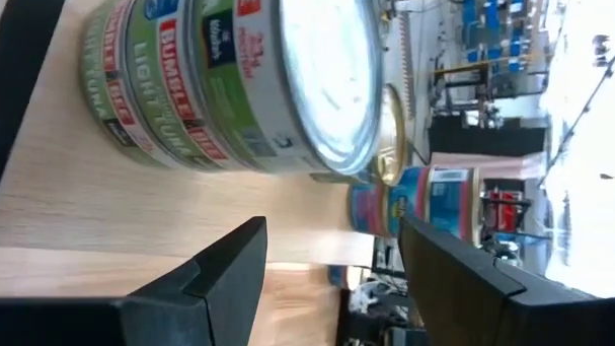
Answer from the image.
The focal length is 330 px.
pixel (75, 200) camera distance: 128 millimetres
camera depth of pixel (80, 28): 127 millimetres
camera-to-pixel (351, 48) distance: 115 millimetres
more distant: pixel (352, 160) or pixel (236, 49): pixel (352, 160)
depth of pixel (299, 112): 88 millimetres
